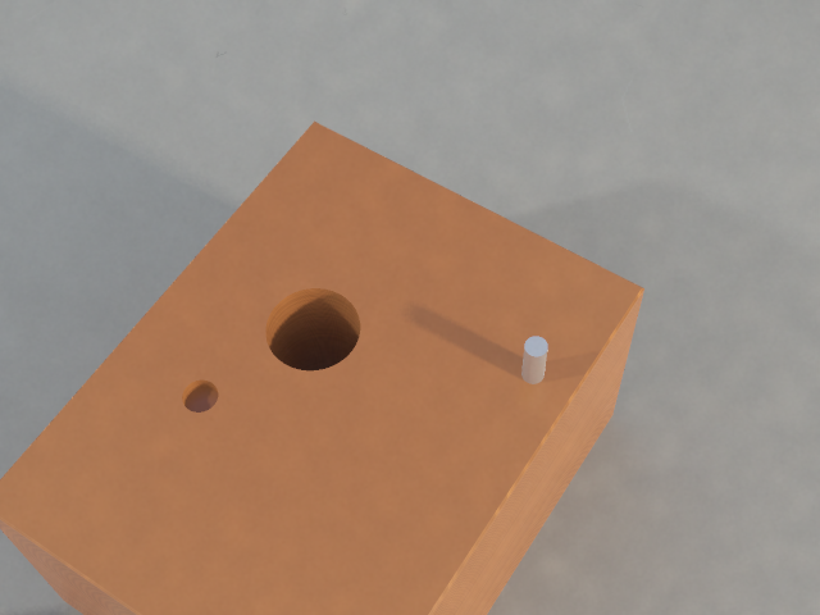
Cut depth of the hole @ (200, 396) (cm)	0.3
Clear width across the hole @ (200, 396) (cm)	0.7
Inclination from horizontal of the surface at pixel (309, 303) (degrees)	90
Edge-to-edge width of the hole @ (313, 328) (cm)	2.0
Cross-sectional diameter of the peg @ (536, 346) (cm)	0.5
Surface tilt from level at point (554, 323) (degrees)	0
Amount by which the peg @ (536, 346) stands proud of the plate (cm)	1.1
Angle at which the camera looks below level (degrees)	59
